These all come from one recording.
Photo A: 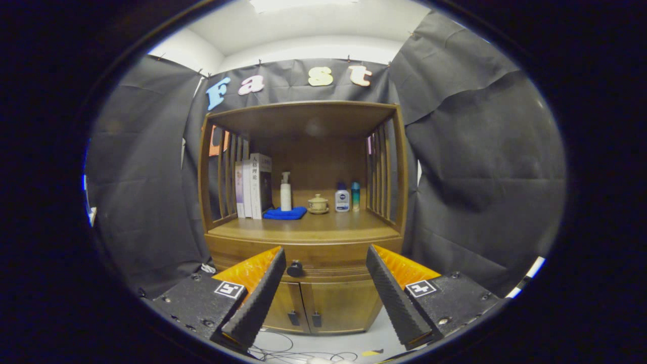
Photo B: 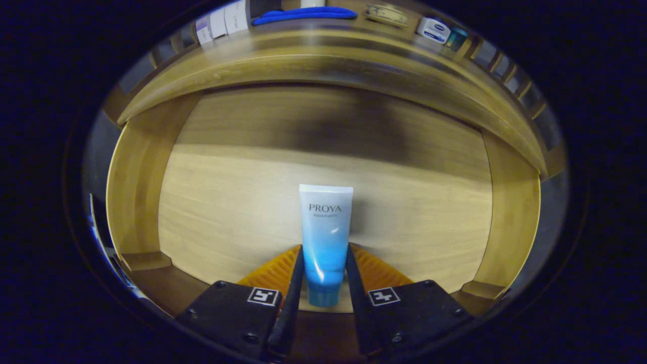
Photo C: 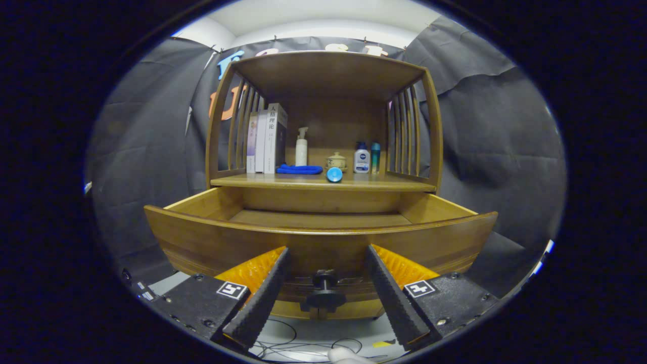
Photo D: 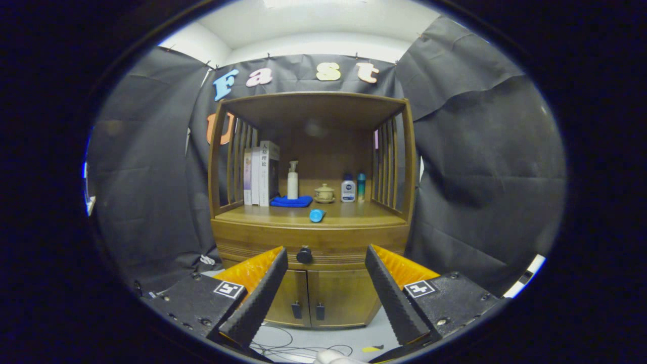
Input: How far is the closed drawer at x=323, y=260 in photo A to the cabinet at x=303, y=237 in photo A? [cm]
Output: 8.5
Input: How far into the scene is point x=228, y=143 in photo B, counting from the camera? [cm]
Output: 15.4
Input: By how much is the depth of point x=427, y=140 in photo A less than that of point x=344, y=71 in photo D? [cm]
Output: 23.2
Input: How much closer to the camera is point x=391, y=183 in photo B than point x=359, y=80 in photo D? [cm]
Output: 89.6
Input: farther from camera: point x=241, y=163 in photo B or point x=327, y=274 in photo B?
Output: point x=241, y=163 in photo B
